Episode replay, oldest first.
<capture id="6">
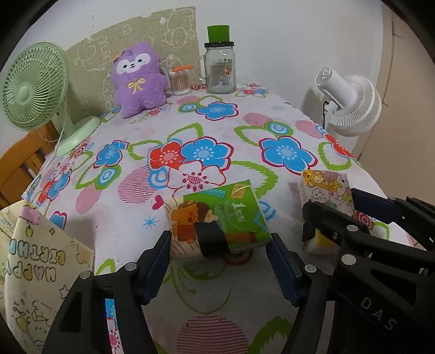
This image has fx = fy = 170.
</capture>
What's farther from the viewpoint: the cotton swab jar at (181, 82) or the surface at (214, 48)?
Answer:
The cotton swab jar at (181, 82).
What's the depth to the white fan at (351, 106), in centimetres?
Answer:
41.6 cm.
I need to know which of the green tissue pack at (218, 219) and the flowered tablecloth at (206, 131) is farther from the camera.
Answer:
The flowered tablecloth.
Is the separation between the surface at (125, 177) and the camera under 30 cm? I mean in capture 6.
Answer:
Yes.
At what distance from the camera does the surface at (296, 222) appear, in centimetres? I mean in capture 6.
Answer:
14.8 cm.
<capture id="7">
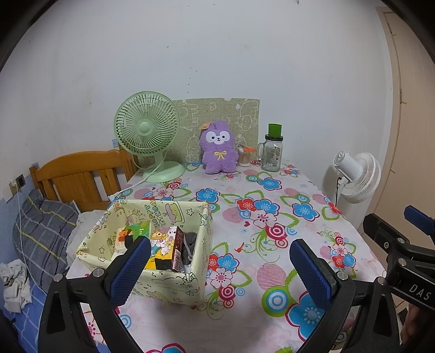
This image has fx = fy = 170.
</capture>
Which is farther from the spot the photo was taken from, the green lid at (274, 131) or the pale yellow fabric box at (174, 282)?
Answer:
The green lid.
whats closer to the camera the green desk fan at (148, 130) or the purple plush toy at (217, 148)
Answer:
The green desk fan.
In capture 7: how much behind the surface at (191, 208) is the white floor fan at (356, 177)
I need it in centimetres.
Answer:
33.2 cm.
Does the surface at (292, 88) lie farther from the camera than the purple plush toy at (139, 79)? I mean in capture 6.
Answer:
Yes.
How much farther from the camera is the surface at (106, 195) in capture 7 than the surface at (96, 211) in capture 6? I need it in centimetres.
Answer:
60.7 cm.
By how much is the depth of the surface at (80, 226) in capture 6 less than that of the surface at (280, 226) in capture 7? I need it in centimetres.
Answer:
21.6 cm.
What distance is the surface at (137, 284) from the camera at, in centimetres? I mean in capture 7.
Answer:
19.0 cm.
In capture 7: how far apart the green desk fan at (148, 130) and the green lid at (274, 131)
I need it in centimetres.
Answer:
44.3 cm.
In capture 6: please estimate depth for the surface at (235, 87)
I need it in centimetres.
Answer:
37.2 cm.
